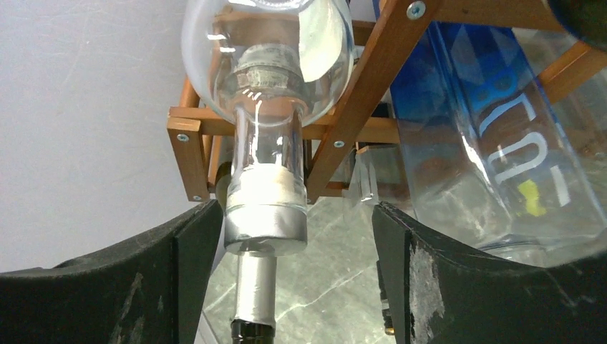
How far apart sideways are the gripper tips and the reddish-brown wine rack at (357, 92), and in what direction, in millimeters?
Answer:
Right by 34 mm
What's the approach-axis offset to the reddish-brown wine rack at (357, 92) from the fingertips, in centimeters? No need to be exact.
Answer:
7 cm
